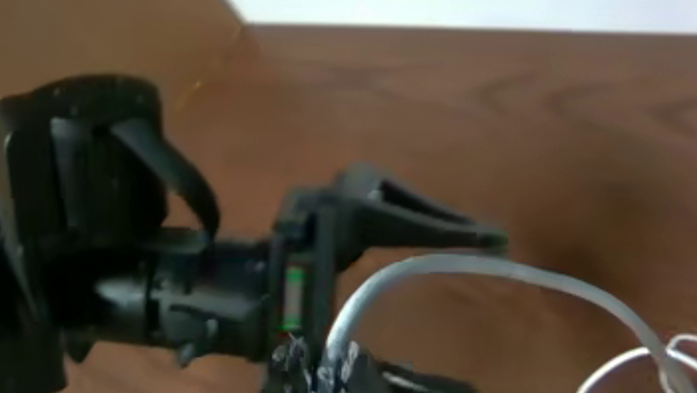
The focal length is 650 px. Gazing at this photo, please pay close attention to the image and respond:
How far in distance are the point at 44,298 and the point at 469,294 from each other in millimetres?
438

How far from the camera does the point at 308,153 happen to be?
2.783ft

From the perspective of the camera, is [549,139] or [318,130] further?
[318,130]

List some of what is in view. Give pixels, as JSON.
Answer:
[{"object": "white cable", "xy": [537, 278]}]

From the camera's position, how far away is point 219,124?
984 millimetres

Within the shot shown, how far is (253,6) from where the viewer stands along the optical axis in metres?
1.064

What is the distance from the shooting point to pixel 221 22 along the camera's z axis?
3.556 ft

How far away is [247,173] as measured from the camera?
34.85 inches

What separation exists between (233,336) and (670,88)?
547 millimetres

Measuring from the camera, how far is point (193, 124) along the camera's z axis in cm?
101.8

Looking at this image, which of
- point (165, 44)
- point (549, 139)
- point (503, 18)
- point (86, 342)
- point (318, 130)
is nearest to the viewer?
point (86, 342)

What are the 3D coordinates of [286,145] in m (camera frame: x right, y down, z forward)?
(-0.085, -0.070, 0.879)

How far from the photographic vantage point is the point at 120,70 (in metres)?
0.966

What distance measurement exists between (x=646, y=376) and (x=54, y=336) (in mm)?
440

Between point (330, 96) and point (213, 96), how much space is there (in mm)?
245

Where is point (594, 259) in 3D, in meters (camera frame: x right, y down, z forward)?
(0.218, 0.055, 0.588)

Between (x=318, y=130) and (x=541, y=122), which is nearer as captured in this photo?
(x=541, y=122)

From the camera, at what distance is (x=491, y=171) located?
69.3 centimetres
